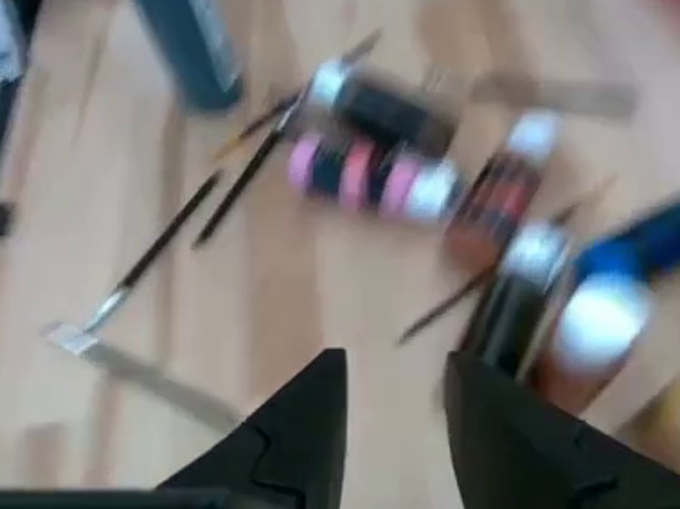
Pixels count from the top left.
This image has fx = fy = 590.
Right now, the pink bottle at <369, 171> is 0.25 meters from the gripper tips.
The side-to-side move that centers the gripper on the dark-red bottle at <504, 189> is 0.08 meters right.
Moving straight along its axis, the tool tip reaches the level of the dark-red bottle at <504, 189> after 0.23 meters.
